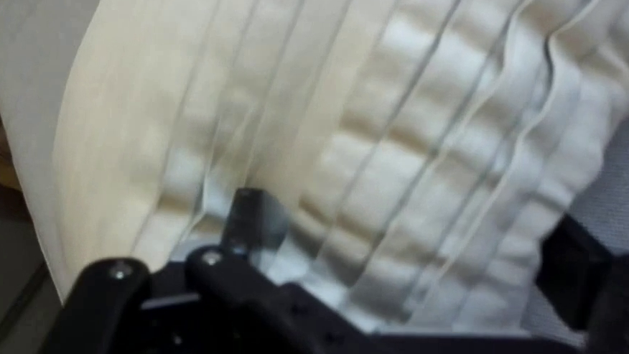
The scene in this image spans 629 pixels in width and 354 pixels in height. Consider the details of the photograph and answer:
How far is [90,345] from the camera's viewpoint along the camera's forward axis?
0.283 feet

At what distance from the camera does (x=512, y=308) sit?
0.451ft

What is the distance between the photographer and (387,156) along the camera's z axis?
0.128 meters

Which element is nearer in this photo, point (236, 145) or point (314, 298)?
point (314, 298)

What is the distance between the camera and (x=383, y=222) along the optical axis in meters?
0.128

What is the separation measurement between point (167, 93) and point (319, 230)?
6.6 centimetres

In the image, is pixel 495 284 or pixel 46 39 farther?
pixel 46 39

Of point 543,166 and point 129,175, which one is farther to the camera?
point 129,175

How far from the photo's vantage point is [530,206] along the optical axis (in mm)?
129

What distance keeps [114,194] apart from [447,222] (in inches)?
4.13

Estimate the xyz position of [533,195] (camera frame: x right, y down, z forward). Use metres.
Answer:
(0.052, 0.004, 0.128)

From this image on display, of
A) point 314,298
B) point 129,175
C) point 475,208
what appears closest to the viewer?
point 314,298

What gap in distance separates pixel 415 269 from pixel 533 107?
4.7cm

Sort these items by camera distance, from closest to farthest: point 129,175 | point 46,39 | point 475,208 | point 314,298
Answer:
point 314,298, point 475,208, point 129,175, point 46,39

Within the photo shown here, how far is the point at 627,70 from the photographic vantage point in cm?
13.1

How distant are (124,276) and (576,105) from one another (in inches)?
4.25

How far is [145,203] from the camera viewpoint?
0.522 feet

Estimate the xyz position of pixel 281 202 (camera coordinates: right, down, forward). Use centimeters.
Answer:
(-0.9, 0.7, 14.2)

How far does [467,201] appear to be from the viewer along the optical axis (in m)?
0.126

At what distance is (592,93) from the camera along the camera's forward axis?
0.128 metres

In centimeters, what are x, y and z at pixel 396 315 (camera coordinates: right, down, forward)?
(2.0, 3.4, 13.2)

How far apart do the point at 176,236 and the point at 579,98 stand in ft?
0.369
